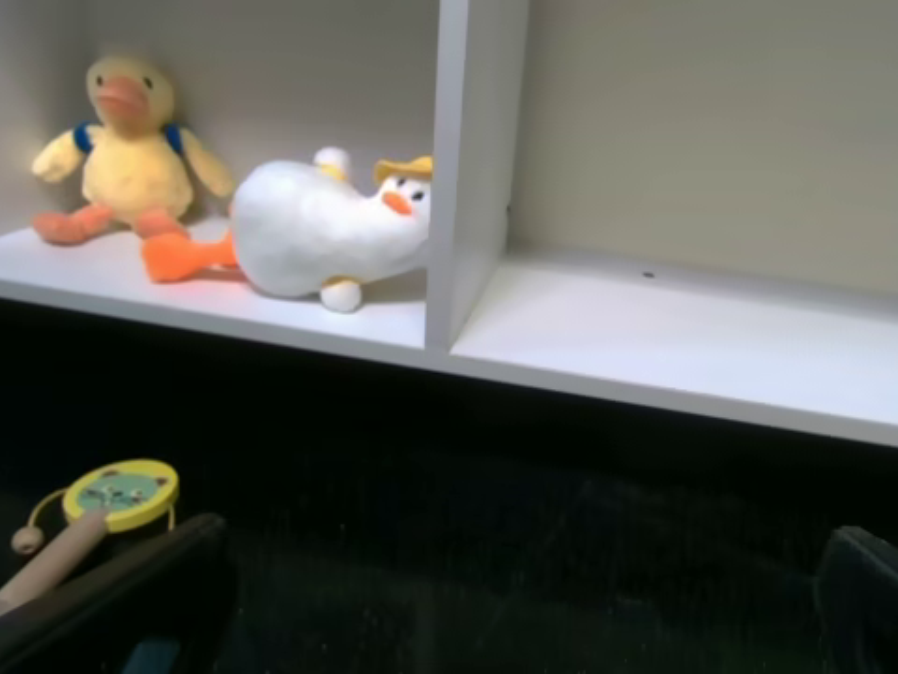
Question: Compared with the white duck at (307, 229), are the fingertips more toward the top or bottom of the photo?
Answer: bottom

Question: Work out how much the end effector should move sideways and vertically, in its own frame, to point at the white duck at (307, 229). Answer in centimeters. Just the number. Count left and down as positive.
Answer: 12.3, 2.8

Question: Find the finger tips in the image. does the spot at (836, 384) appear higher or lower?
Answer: higher

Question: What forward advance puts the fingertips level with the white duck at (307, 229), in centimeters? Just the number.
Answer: 24.3

